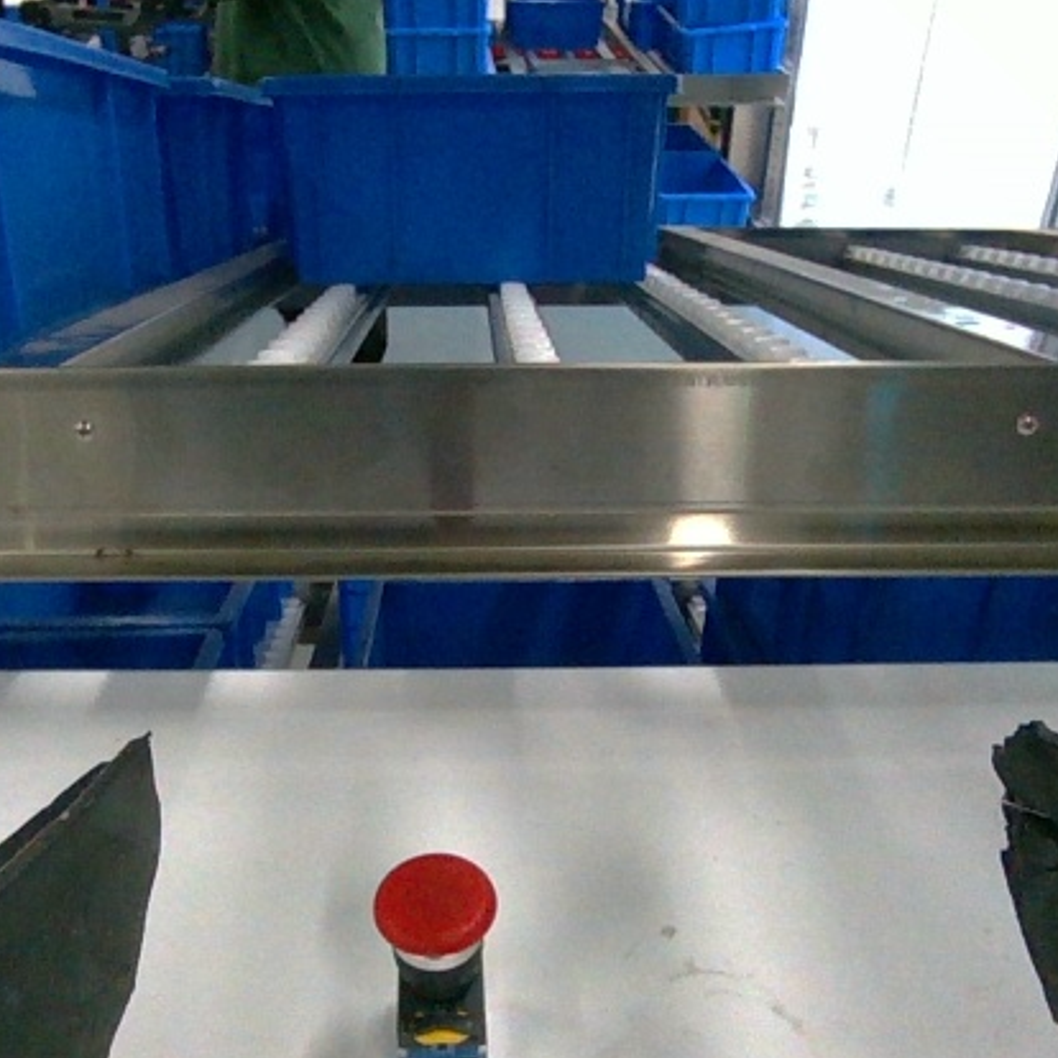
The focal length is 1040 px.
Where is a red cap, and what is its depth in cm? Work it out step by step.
Pixel: (438, 900)
Edge pixels: (374, 905), (494, 905)
Size in pixels = 494 - 374 = 120 px
True size ≈ 3.6 cm
Distance = focal length * true size / size in pixels = 1040 * 3.6 / 120 = 31.2 cm
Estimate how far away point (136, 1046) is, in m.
0.353
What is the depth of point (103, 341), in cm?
52.4
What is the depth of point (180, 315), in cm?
63.8
